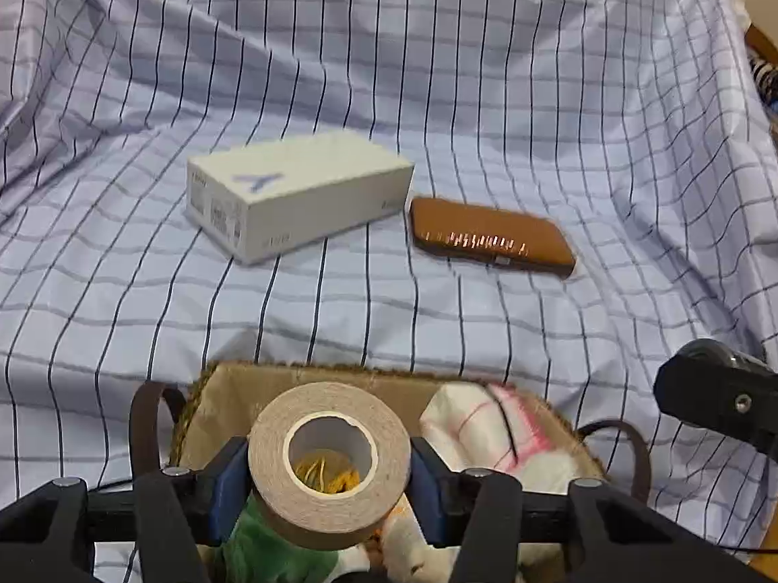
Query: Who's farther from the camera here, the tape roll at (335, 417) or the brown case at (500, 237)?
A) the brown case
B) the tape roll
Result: A) the brown case
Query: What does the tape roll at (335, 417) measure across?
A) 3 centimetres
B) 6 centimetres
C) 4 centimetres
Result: C) 4 centimetres
